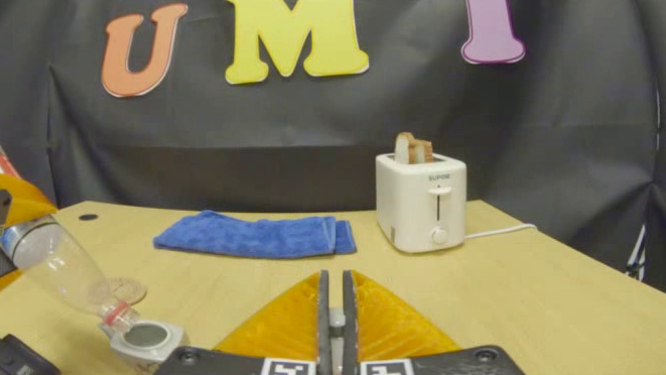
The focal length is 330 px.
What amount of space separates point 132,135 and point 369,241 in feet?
2.366

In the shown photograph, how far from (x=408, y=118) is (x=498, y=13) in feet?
1.139

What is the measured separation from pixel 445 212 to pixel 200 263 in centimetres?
39.6

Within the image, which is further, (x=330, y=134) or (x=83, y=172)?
(x=83, y=172)

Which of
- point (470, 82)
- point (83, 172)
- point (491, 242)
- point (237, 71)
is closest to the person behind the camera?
point (491, 242)

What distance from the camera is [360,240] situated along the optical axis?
0.598 meters

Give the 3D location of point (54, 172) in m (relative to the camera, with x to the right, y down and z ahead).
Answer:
(-0.891, -0.021, 0.787)

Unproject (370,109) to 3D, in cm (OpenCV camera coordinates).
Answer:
(8.2, -19.2, 69.9)

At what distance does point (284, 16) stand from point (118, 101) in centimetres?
56.7

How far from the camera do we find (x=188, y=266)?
0.485 meters

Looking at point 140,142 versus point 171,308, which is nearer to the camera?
point 171,308

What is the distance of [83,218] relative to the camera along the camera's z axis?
0.706m

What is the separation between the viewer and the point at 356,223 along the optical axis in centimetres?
70.0

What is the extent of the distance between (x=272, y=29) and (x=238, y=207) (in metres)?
0.514

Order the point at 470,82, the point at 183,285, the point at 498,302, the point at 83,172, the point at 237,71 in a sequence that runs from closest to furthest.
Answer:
the point at 498,302
the point at 183,285
the point at 470,82
the point at 237,71
the point at 83,172

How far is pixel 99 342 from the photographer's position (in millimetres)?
247

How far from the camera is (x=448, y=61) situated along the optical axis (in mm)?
636

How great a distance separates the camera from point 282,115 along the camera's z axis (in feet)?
2.449

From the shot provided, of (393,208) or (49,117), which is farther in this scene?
(49,117)

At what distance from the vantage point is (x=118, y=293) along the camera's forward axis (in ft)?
1.192

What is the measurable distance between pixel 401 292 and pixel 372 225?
290mm

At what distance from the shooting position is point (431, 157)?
55.6 cm

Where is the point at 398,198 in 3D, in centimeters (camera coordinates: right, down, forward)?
(10.1, 1.9, 50.6)
